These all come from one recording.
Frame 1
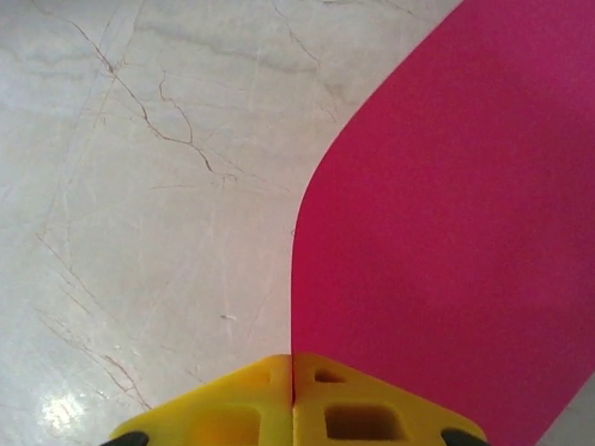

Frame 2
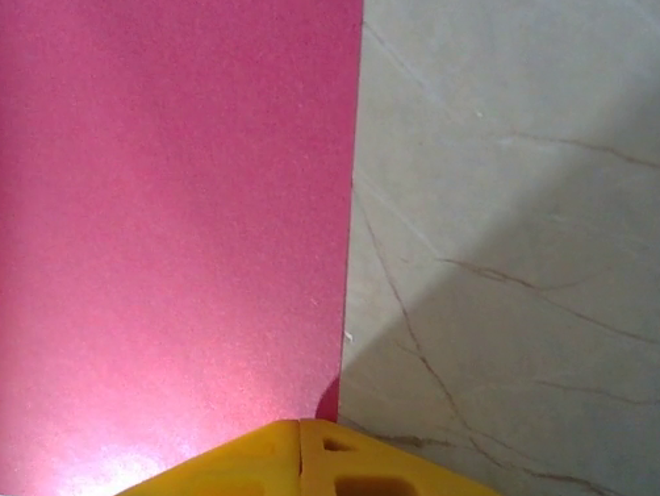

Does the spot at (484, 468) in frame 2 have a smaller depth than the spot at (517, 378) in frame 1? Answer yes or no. yes
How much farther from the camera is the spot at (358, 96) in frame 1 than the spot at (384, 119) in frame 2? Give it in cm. 8.6 centimeters
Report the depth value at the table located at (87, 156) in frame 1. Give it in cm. 15.4 centimeters
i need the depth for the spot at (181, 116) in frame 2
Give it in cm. 8.2 centimeters
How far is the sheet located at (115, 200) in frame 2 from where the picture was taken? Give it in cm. 9.8 centimeters
